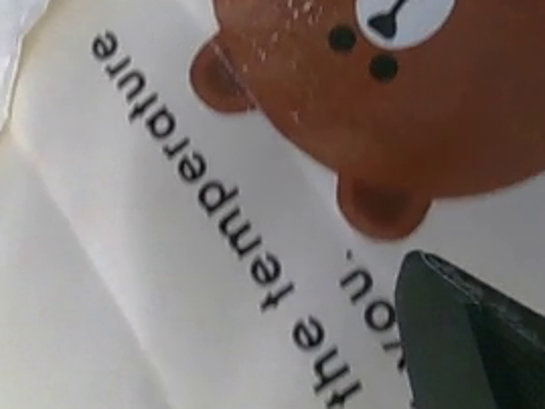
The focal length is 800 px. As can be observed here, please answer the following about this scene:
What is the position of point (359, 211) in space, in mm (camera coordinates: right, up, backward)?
(20, -2, -191)

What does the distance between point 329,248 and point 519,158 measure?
1.85 inches

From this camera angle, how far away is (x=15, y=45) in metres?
0.222

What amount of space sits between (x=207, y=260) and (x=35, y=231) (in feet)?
0.194

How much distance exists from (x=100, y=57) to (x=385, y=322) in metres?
0.102

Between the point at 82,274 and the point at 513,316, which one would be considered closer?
the point at 513,316

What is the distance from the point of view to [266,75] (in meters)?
0.197

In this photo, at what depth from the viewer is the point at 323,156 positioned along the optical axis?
195 mm

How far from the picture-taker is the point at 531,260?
17.9 cm

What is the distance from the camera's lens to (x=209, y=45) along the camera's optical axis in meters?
0.202

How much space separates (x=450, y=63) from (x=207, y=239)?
0.237 ft

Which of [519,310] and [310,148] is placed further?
[310,148]

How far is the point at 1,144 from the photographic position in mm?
232

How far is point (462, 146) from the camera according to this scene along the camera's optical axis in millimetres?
182

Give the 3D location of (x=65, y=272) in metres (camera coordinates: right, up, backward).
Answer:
(-0.059, -0.019, -0.223)

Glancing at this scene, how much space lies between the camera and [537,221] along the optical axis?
0.178 meters

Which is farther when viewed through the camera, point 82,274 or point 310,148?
point 82,274
